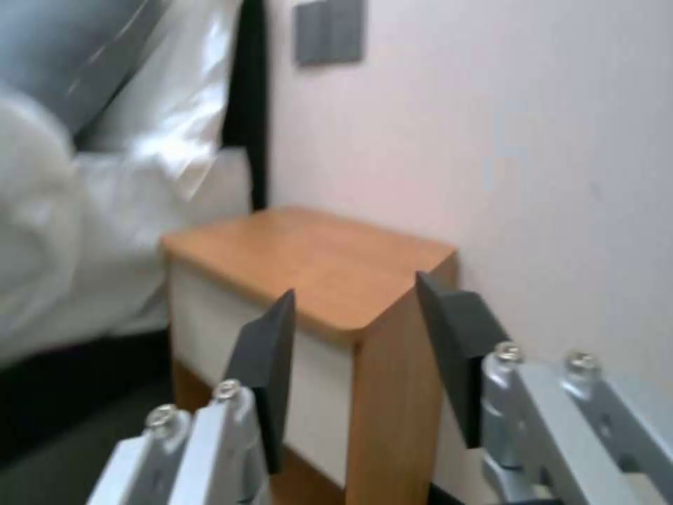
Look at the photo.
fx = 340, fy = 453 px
Question: Which has the larger distance to the camera, pixel 438,43 or pixel 646,278?
Answer: pixel 438,43

Question: Estimate, in the real 3D scene, the distance from pixel 376,208 to pixel 22,219. (in m) Round it. Leave out the unit.
Answer: 0.54

Question: Determine whether pixel 597,313 is positioned at a distance of less than 0.8 m from the camera. Yes or no?
Answer: yes

Question: Find the distance between pixel 376,208 and the camera. (in m) Round it. Leave out the unit.
Answer: 0.69

Question: So how far away from us is pixel 22,219 in this picture? (in m) Round it. Leave out the unit.
Answer: 0.40

Question: How far off is pixel 549,167 from whoever took this picture? (in m) Round it. Leave out the unit.
Answer: 0.50

